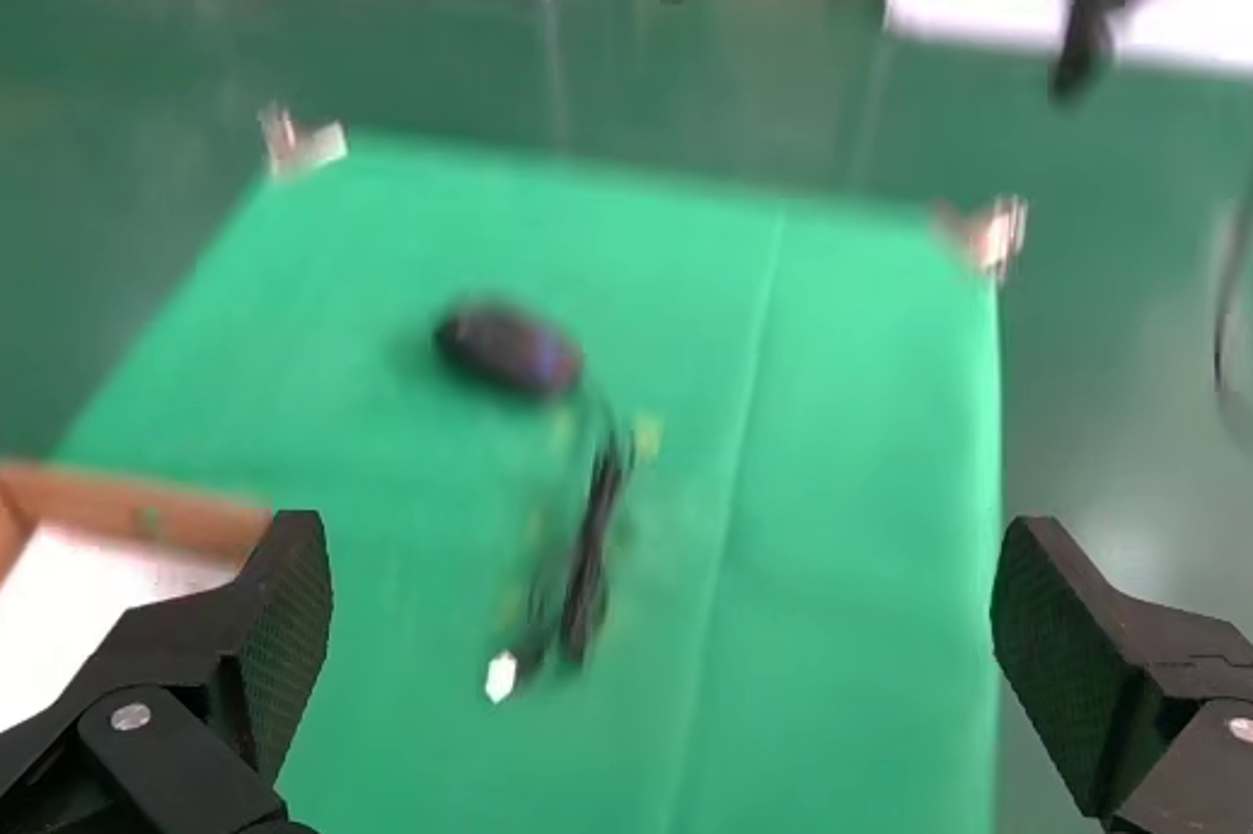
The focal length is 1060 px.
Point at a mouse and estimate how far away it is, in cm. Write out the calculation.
Position in the image: (492, 337)
Edges: (442, 322), (579, 375)
Span in the image = sqrt((579 - 442)^2 + (375 - 322)^2) = 147 px
Physical span ≈ 9.0 cm
Depth = focal length * physical span / span in the image = 1060 * 9.0 / 147 = 64.9 cm
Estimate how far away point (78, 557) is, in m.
0.570
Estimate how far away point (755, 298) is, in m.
0.657
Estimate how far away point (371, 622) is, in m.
0.540
